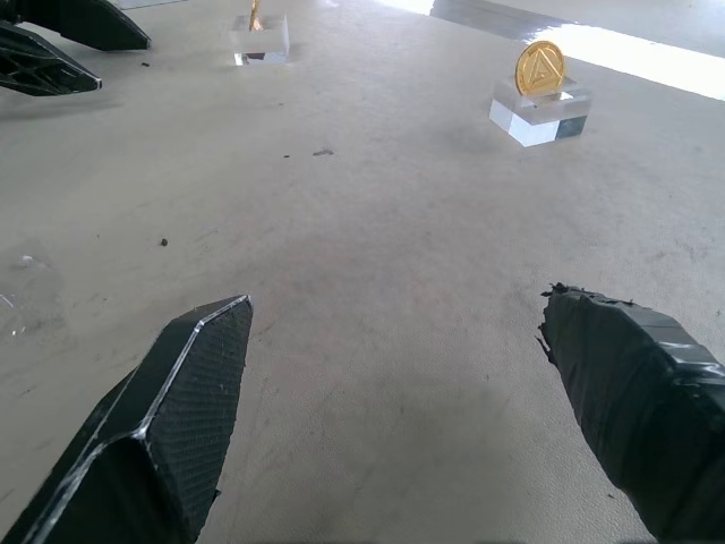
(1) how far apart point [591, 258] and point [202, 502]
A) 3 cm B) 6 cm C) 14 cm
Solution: C) 14 cm
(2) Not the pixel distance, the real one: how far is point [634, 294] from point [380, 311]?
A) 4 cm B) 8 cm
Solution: B) 8 cm
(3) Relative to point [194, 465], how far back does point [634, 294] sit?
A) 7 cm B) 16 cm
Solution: A) 7 cm
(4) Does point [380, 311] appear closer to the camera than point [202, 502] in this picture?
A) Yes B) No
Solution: B) No
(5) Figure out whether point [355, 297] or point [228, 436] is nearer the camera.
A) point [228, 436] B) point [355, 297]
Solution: A) point [228, 436]
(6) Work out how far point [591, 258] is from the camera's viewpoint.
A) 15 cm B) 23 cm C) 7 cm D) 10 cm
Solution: A) 15 cm
